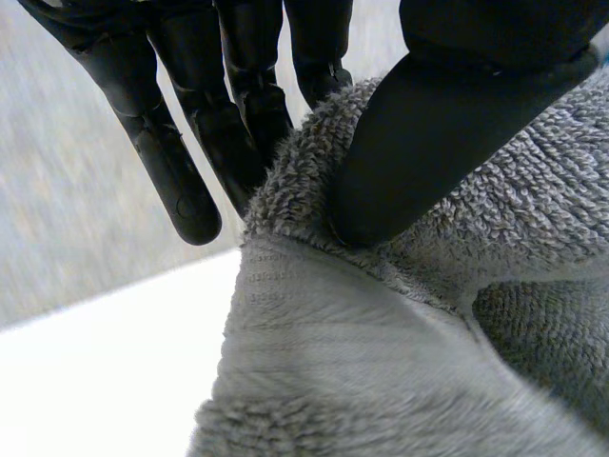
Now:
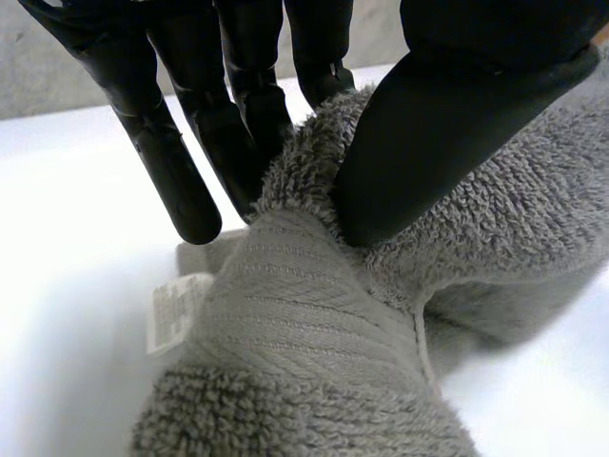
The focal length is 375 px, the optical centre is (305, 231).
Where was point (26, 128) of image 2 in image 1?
[114, 306]
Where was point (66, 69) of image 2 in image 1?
[144, 250]
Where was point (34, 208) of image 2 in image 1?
[122, 407]
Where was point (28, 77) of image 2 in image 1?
[116, 262]
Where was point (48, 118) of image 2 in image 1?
[130, 293]
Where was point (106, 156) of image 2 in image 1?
[177, 336]
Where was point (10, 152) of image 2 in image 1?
[103, 338]
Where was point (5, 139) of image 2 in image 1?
[98, 322]
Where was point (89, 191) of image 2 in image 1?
[166, 382]
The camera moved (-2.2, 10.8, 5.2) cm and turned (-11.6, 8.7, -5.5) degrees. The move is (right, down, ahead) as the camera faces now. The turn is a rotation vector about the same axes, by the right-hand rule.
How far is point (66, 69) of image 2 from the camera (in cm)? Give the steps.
Same point in image 1: (144, 250)
Lens distortion: small
With the camera's turn undone = (144, 250) rotated by (11.6, -8.7, 5.5) degrees = (71, 152)
Parallax in y = 152 - 69 = 83 px
Pixels from centre = 152 - 231 = -79 px
Depth = (focal length * move down - pixels from centre * move ahead) / parallax = (375 * 10.8 - (-79) * 5.2) / 83 = (4050 - (-410.8)) / 83 = 4460.8 / 83 = 53.7 cm
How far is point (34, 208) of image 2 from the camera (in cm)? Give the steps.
Same point in image 1: (122, 407)
Lens distortion: small
With the camera's turn undone = (122, 407) rotated by (11.6, -8.7, 5.5) degrees = (48, 312)
Parallax in y = 312 - 208 = 104 px
Pixels from centre = 312 - 231 = 81 px
Depth = (focal length * move down - pixels from centre * move ahead) / parallax = (375 * 10.8 - 81 * 5.2) / 104 = (4050 - 421.2) / 104 = 3628.8 / 104 = 34.9 cm
